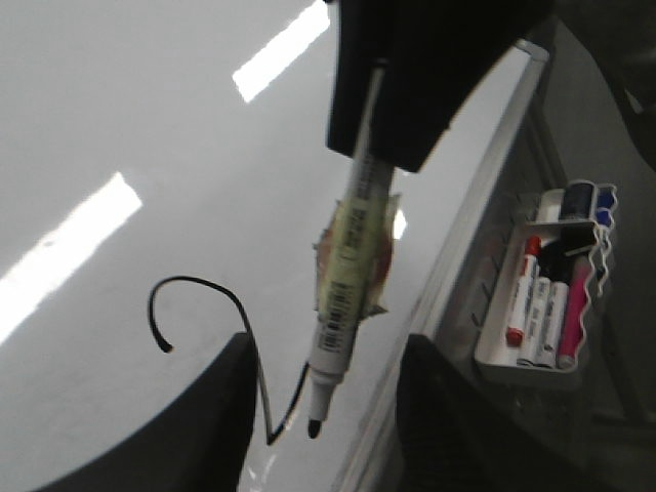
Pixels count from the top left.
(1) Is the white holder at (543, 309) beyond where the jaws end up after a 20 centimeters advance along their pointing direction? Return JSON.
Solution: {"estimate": true}
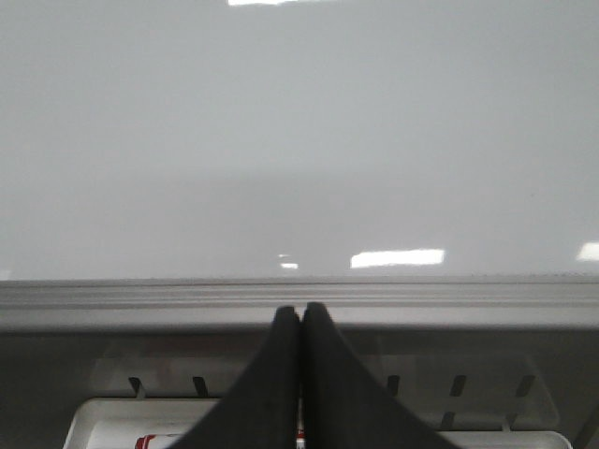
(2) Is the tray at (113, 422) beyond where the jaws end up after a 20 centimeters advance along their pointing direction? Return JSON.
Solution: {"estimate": false}
